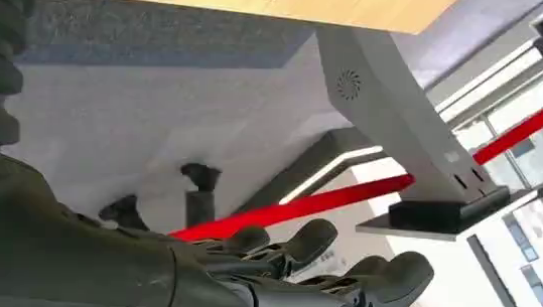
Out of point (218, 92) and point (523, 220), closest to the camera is point (218, 92).
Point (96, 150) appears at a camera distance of 2.27 m.
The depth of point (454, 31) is 2.60 m.
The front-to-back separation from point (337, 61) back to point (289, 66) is 0.87 m.
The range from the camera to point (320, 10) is 0.45 m.
